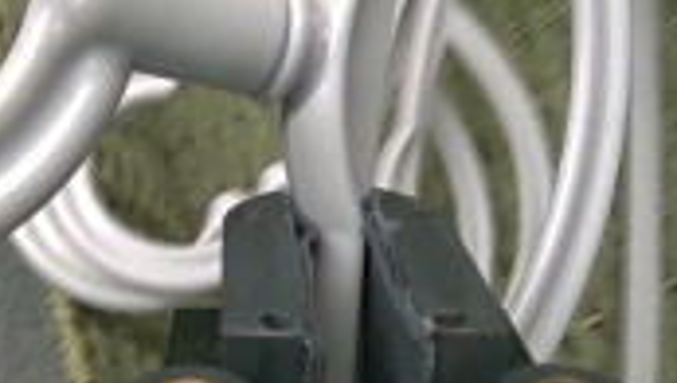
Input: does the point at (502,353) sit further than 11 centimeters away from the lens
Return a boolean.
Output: False
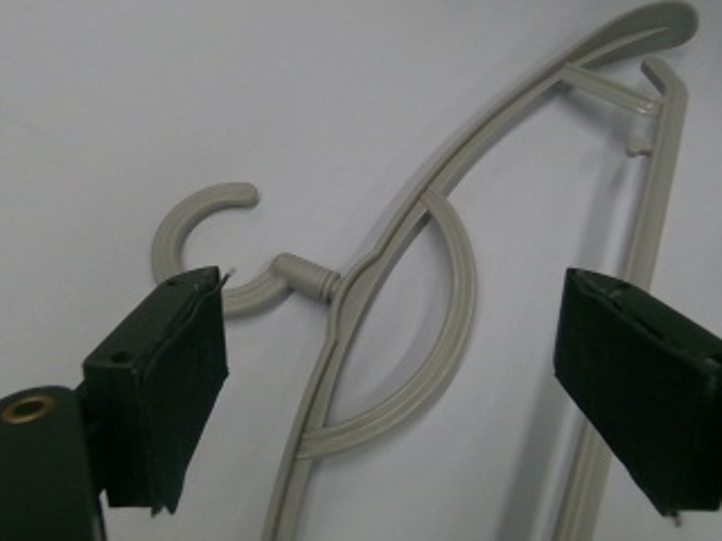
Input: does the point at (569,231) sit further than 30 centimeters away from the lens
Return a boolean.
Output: False
